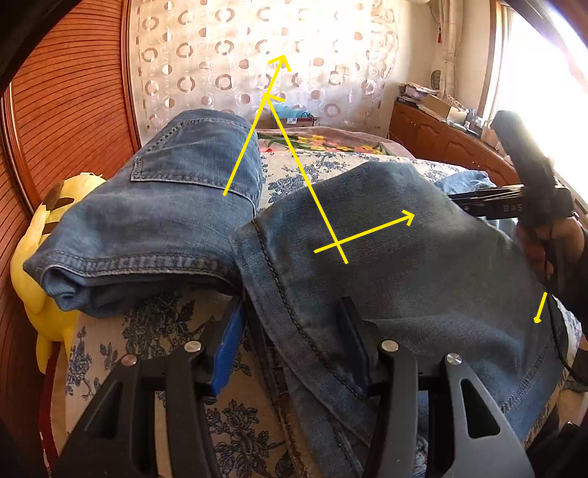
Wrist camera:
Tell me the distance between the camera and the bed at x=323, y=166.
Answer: 12.0 in.
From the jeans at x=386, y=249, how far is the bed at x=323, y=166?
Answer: 8.2 in.
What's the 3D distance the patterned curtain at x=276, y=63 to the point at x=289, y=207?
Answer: 75.4 in.
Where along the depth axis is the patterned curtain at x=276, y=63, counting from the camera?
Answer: 54.9 in.
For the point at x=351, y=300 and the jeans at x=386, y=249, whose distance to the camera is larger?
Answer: The jeans at x=386, y=249.
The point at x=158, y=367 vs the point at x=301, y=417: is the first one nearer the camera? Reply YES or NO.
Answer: YES.
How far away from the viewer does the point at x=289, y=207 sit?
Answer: 5.6 in.
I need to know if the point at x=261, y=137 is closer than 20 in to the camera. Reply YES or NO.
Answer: NO.
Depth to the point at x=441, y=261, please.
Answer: 5.1 in.
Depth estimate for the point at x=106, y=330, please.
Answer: 4.6 in.
